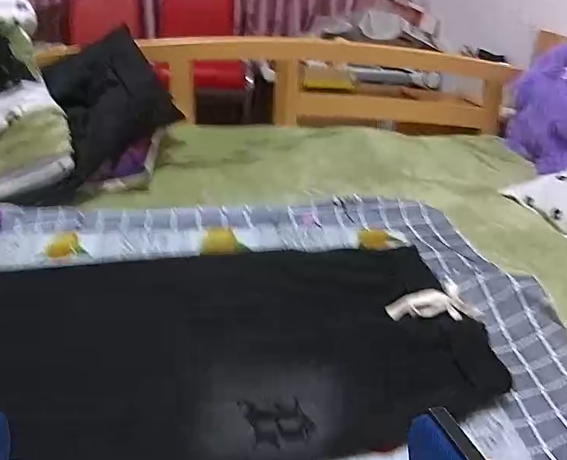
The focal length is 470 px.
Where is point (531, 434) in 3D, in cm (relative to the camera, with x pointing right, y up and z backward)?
(27.6, -20.7, -42.0)

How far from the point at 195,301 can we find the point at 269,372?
16.3cm

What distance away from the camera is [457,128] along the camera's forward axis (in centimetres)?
136.2

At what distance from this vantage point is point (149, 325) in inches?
21.02

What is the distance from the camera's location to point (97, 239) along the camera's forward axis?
698 mm

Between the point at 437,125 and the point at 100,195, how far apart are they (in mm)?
995

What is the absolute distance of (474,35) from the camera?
1.759 metres

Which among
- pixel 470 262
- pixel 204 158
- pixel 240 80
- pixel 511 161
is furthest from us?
pixel 240 80

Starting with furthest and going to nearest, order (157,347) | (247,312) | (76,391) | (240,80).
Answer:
1. (240,80)
2. (247,312)
3. (157,347)
4. (76,391)

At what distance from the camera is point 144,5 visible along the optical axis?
7.087 feet

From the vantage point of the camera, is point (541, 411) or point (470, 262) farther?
point (470, 262)

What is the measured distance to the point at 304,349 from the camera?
490 mm

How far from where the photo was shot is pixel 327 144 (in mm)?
1147

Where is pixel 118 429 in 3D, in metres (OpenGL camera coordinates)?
(-0.151, -0.187, -0.392)

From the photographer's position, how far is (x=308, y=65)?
185.6 centimetres

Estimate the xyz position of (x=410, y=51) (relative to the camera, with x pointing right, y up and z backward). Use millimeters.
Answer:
(363, 496, -1209)

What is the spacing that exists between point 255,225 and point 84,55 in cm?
59.3

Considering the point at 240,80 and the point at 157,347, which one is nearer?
the point at 157,347

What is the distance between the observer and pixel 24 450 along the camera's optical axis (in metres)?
0.354

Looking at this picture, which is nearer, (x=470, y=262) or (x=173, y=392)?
(x=173, y=392)

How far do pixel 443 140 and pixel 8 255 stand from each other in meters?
1.137

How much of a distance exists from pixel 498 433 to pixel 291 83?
1.003 meters

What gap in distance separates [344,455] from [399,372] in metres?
0.114
